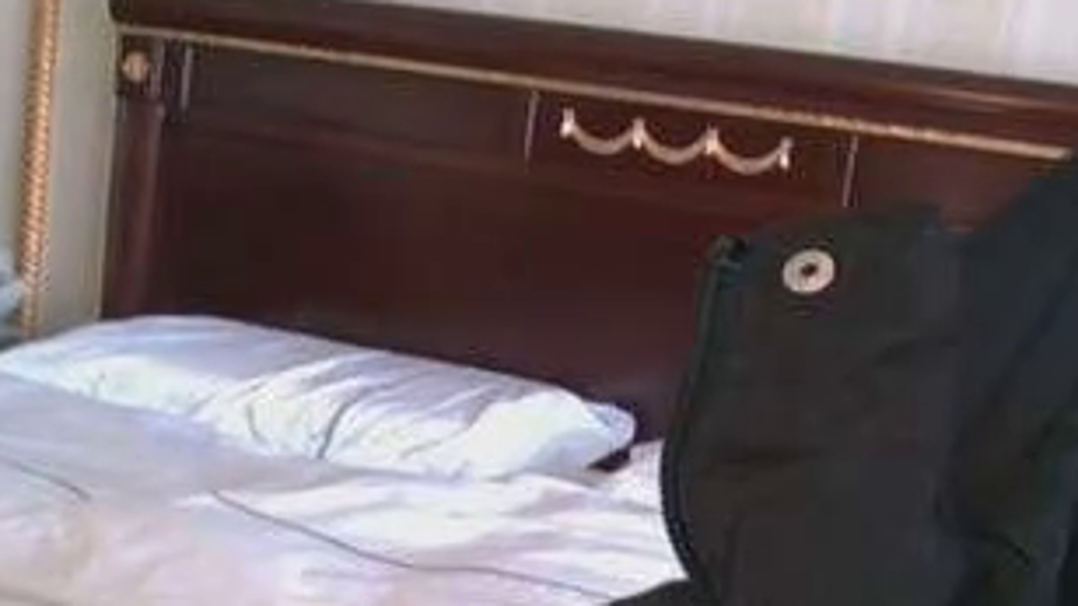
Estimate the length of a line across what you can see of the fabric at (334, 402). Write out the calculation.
Physical size ~ 80.0 cm
Endpoints: (37, 343), (607, 457)
Size in pixels = sqrt((607 - 37)**2 + (457 - 343)**2) = 581 px
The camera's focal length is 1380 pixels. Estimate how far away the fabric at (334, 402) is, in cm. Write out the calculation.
Depth = focal length * physical size / size in pixels = 1380 * 80.0 / 581 = 190.0 cm
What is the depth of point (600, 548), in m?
1.206
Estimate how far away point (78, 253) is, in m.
2.382
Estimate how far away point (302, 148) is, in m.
2.163
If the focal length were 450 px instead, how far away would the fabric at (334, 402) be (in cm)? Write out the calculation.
Depth = focal length * physical size / size in pixels = 450 * 80.0 / 581 = 62.0 cm
